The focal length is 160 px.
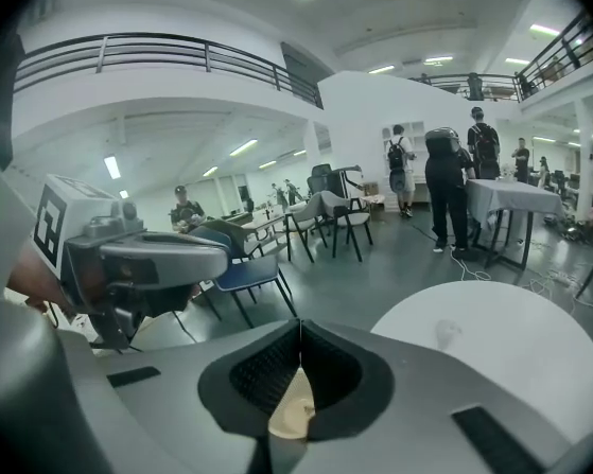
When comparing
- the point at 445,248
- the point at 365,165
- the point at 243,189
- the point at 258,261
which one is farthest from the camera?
the point at 243,189

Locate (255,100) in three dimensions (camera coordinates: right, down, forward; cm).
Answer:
(-69.2, -226.1, 216.4)

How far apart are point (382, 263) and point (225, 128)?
398.3cm

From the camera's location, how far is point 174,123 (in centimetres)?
214.9

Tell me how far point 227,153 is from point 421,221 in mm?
5298

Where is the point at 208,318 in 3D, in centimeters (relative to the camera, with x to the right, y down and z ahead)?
(-87.3, 80.1, 137.5)

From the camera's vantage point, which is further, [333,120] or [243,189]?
[243,189]

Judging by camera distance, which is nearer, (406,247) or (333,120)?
(406,247)

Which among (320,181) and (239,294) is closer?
(239,294)

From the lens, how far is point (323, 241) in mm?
2578

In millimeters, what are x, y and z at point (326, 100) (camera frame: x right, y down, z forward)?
(778, -3712, 3565)

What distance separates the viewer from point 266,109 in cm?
246.1

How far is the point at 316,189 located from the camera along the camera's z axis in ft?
8.219

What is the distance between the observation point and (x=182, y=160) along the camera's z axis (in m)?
3.770

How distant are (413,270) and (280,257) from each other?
67.13 inches

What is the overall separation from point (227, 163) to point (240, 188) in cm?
95.2

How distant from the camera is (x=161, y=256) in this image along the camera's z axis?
3.54 inches

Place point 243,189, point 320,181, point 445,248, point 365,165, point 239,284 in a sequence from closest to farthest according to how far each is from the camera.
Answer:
point 239,284 → point 445,248 → point 320,181 → point 365,165 → point 243,189

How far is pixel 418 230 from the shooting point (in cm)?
214.6

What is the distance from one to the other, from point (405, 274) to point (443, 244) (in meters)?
0.815

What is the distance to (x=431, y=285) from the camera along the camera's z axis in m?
1.104

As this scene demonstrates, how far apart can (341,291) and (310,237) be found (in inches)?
62.32

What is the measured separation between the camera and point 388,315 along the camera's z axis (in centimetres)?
27.6
